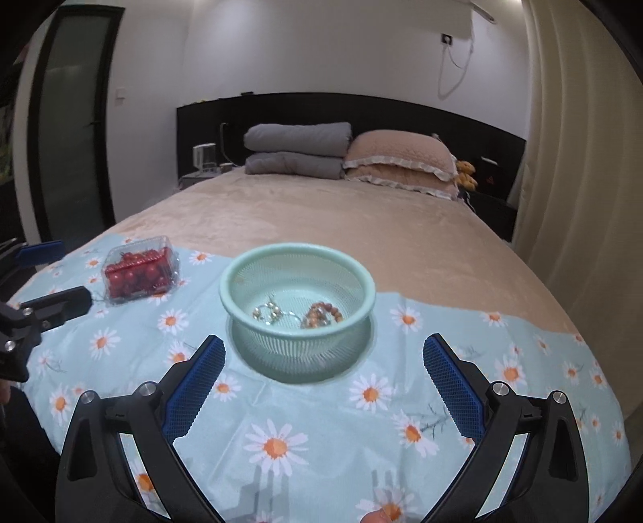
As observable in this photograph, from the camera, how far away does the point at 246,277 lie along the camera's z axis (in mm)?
367

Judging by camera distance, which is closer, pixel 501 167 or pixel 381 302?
pixel 381 302

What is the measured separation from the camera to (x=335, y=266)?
40.2cm

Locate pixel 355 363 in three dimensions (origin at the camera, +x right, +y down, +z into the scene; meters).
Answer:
(0.046, 0.124, 0.303)

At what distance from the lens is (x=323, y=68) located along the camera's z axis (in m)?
1.402

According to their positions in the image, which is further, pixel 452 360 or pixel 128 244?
pixel 128 244

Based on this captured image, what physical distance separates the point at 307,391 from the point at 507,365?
29.6 centimetres

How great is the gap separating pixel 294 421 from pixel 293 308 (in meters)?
0.189

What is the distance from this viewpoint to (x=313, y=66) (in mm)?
1411

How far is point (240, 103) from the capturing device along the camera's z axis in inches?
63.11

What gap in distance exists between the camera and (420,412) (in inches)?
9.32

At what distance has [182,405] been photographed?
6.5cm

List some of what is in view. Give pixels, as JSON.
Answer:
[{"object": "mint-green mesh basket", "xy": [297, 254]}, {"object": "brown bead bracelet", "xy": [318, 315]}]

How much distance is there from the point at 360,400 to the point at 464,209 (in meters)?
1.195

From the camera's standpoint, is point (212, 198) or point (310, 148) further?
point (310, 148)

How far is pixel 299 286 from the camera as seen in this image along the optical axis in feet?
1.395

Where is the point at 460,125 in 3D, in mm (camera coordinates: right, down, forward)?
(1001, -1014, 1348)

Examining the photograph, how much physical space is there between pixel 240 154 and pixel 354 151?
0.997 metres
